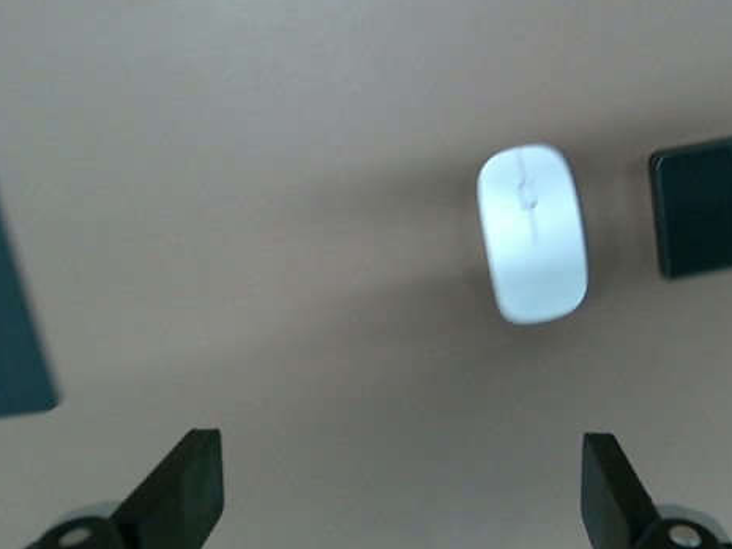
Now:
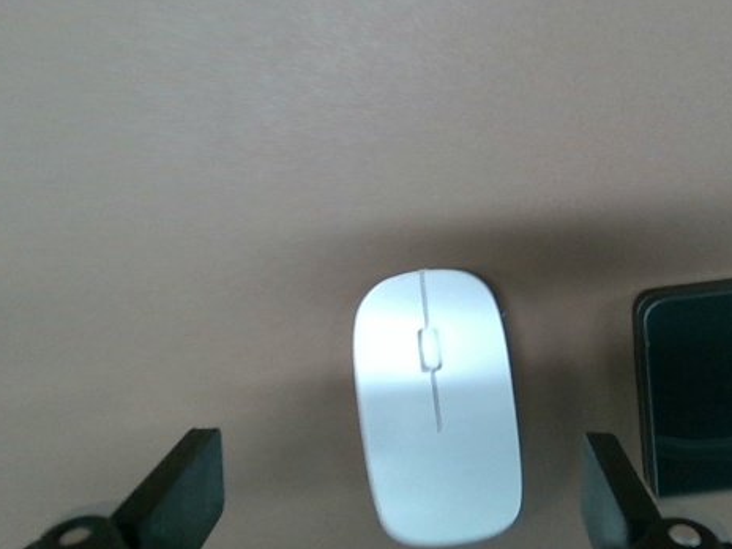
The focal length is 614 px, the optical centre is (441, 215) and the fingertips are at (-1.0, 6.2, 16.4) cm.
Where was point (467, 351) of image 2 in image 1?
[550, 193]
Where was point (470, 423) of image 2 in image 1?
[554, 238]
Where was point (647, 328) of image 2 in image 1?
[659, 174]
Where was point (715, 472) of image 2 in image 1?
[703, 259]
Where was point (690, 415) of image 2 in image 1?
[687, 225]
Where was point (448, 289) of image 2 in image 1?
[535, 156]
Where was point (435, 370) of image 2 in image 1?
[530, 208]
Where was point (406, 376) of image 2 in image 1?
[512, 214]
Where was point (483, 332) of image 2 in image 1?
[558, 180]
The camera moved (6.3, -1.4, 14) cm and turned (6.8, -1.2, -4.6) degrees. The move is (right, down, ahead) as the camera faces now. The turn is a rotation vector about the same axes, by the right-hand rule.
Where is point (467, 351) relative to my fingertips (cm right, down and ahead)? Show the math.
Match in image 1: (550, 193)
Lens distortion: small
Without the rotation = (550, 193) rotated by (-6.8, 1.2, 4.6) degrees = (562, 275)
Parallax in x = 562 - 467 = 95 px
Pixels from centre = 562 - 441 = 121 px
Depth = (focal length * move right - pixels from centre * move ahead) / parallax = (614 * 6.3 - 121 * 14) / 95 = (3868.2 - 1694) / 95 = 2174.2 / 95 = 22.9 cm
Right of the camera = (x - centre x) * depth / focal length = (467 - 441) * 22.9 / 614 = 1.0 cm
Down from the camera = (y - centre y) * depth / focal length = (351 - 215) * 22.9 / 614 = 5.1 cm
From the fingertips = (right, down, depth) - fingertips = (1.0, 5.1, 22.9) - (-1.0, 6.2, 16.4) = (2.0, -1.1, 6.5) cm
Is that point where the fingertips would close? no
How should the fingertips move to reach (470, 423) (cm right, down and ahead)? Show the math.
Match in image 1: (554, 238)
Lens distortion: small
Without the rotation = (554, 238) rotated by (-6.8, 1.2, 4.6) degrees = (564, 322)
Parallax in y = 322 - 423 = -101 px
Pixels from centre = 322 - 215 = 107 px
Depth = (focal length * move down - pixels from centre * move ahead) / parallax = (614 * (-1.4) - 107 * 14) / (-101) = (-859.6 - 1498) / (-101) = -2357.6 / (-101) = 23.3 cm
Right of the camera = (x - centre x) * depth / focal length = (470 - 441) * 23.3 / 614 = 1.1 cm
Down from the camera = (y - centre y) * depth / focal length = (423 - 215) * 23.3 / 614 = 7.9 cm
From the fingertips = (right, down, depth) - fingertips = (1.1, 7.9, 23.3) - (-1.0, 6.2, 16.4) = (2.1, 1.7, 6.9) cm
Is that point where the fingertips would close? no
